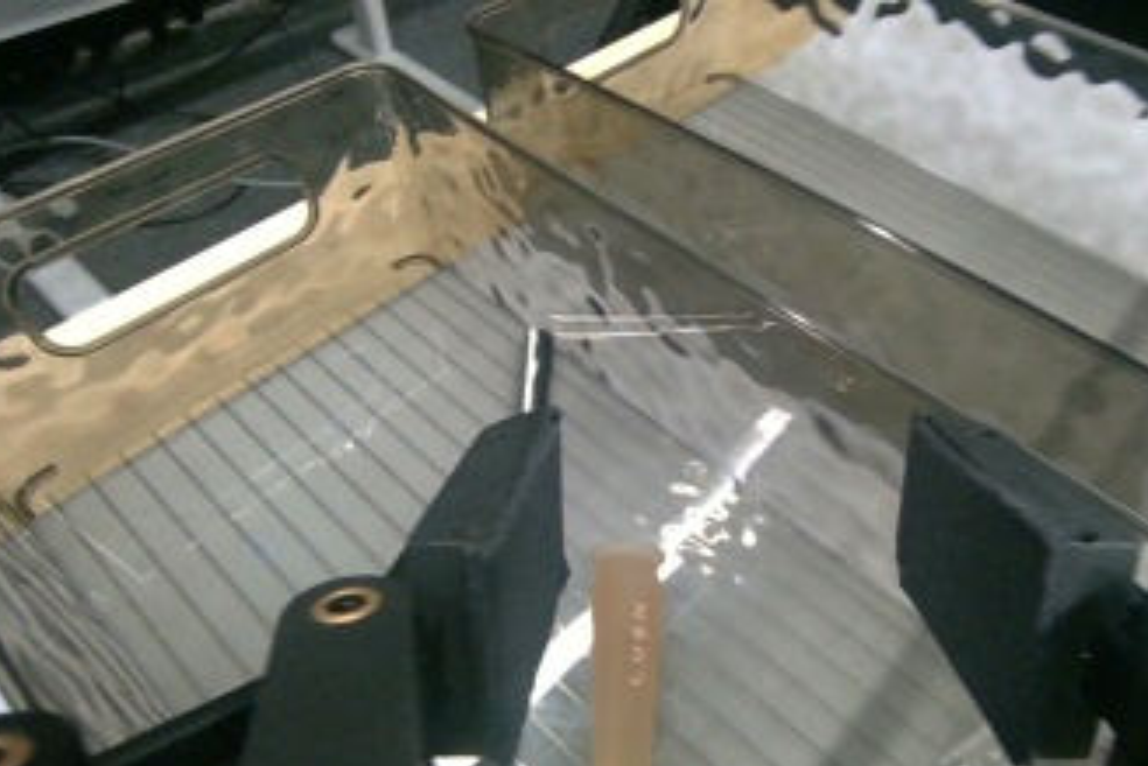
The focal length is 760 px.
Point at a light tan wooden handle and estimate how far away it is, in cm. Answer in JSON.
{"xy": [624, 564], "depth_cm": 19.5}
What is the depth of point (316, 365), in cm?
25.2
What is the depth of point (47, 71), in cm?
145.3
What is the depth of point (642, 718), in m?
0.179
